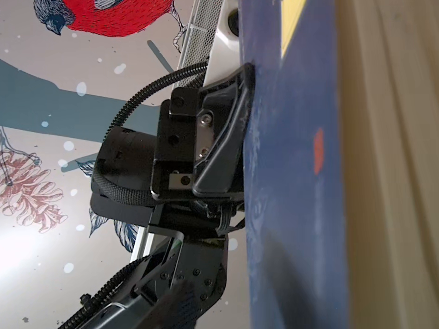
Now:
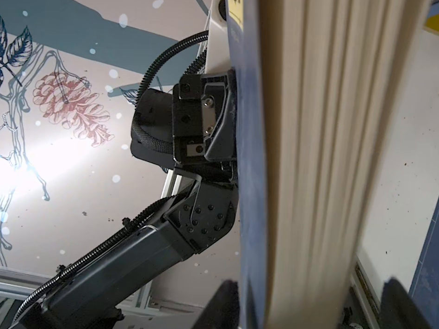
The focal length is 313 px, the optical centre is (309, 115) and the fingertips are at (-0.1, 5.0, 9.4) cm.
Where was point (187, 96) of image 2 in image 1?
[179, 111]
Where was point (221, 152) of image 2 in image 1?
[217, 181]
